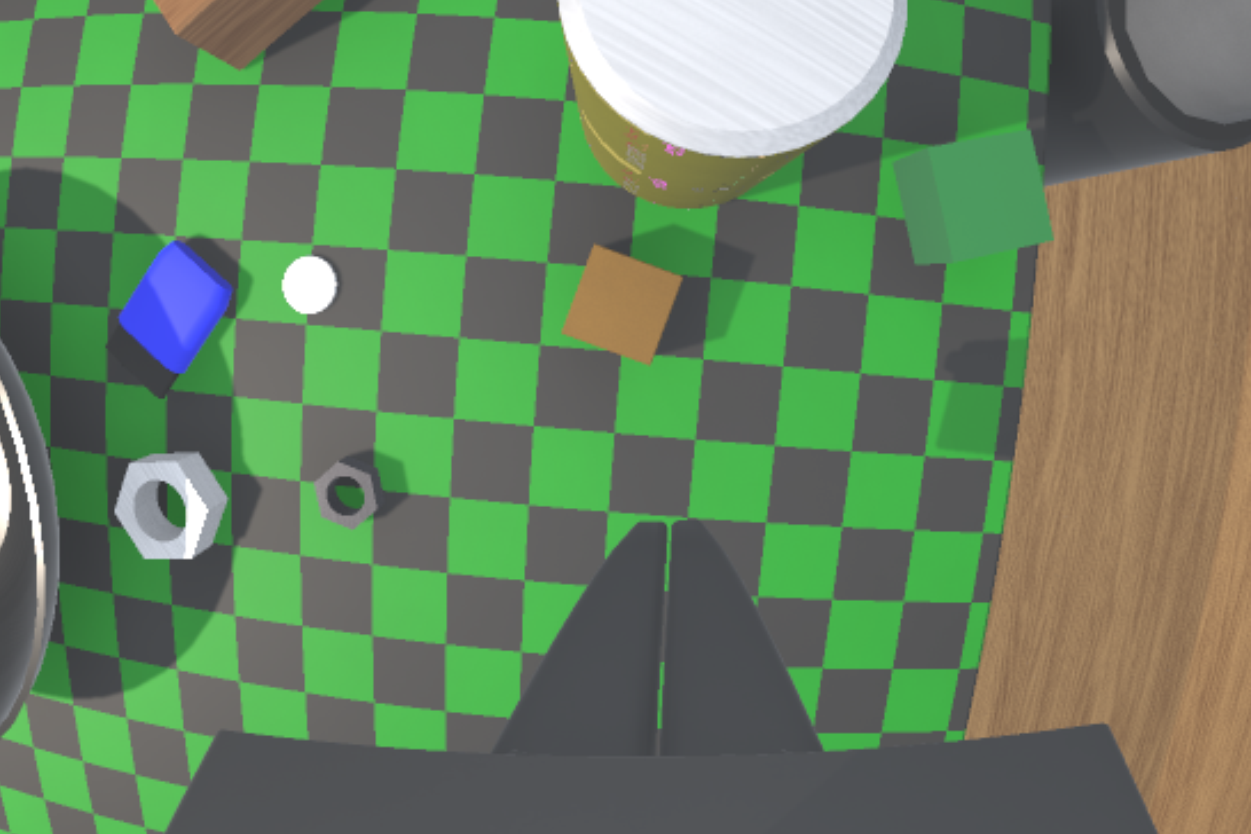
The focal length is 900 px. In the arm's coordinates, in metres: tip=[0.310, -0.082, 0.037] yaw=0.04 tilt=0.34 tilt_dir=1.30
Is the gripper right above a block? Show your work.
Block: pixel (972, 198)
Spot straight below the gripper: (649, 440)
Offset right in the image ≈ 0.094 m
Offset up in the image ≈ 0.072 m
Image right, in the arm's axes = (cos(yaw), sin(yaw)) = (cos(0.04), sin(0.04)) = (0.999, 0.040)
Image up, in the arm's axes = (-sin(yaw), cos(yaw)) = (-0.040, 0.999)
Move = offset right × image right + offset up × image up = 0.094 × (0.999, 0.040) + 0.072 × (-0.040, 0.999) = (0.091, 0.076) m
Target = tip + move = (0.310, -0.082) + (0.091, 0.076) = (0.401, -0.006) m
Length of the move = √(0.091² + 0.076²) = 0.119 m
Lined up (within 0.02 m)? 0.119 ≥ 0.02, so no
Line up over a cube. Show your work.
Cube: pixel (622, 305)
Spot straight below the gripper: (649, 440)
Offset right in the image ≈ -0.007 m
Offset up in the image ≈ 0.043 m
Image right, in the arm's axes = (cos(yaw), sin(yaw)) = (cos(0.04), sin(0.04)) = (0.999, 0.040)
Image up, in the arm's axes = (-sin(yaw), cos(yaw)) = (-0.040, 0.999)
Move = offset right × image right + offset up × image up = -0.007 × (0.999, 0.040) + 0.043 × (-0.040, 0.999) = (-0.009, 0.043) m
Target = tip + move = (0.310, -0.082) + (-0.009, 0.043) = (0.301, -0.039) m
Length of the move = √((-0.009)² + 0.043²) = 0.044 m
Lined up already (within 0.02 m)? 0.044 ≥ 0.02, so no
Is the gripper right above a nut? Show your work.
Nut: pixel (335, 505)
Spot straight below the gripper: (649, 440)
Offset right in the image ≈ -0.102 m
Offset up in the image ≈ -0.017 m
Image right, in the arm's axes = (cos(yaw), sin(yaw)) = (cos(0.04), sin(0.04)) = (0.999, 0.040)
Image up, in the arm's axes = (-sin(yaw), cos(yaw)) = (-0.040, 0.999)
Move = offset right × image right + offset up × image up = -0.102 × (0.999, 0.040) + (-0.017) × (-0.040, 0.999) = (-0.101, -0.021) m
Target = tip + move = (0.310, -0.082) + (-0.101, -0.021) = (0.209, -0.103) m
Length of the move = √((-0.101)² + (-0.021)²) = 0.103 m
Lined up (within 0.02 m)? 0.103 ≥ 0.02, so no
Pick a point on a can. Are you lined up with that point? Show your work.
Can: pixel (725, 12)
Spot straight below the gripper: (649, 440)
Offset right in the image ≈ 0.012 m
Offset up in the image ≈ 0.098 m
Image right, in the arm's axes = (cos(yaw), sin(yaw)) = (cos(0.04), sin(0.04)) = (0.999, 0.040)
Image up, in the arm's axes = (-sin(yaw), cos(yaw)) = (-0.040, 0.999)
Move = offset right × image right + offset up × image up = 0.012 × (0.999, 0.040) + 0.098 × (-0.040, 0.999) = (0.008, 0.098) m
Target = tip + move = (0.310, -0.082) + (0.008, 0.098) = (0.318, 0.016) m
Length of the move = √(0.008² + 0.098²) = 0.098 m
Lined up (within 0.02 m)? 0.098 ≥ 0.02, so no
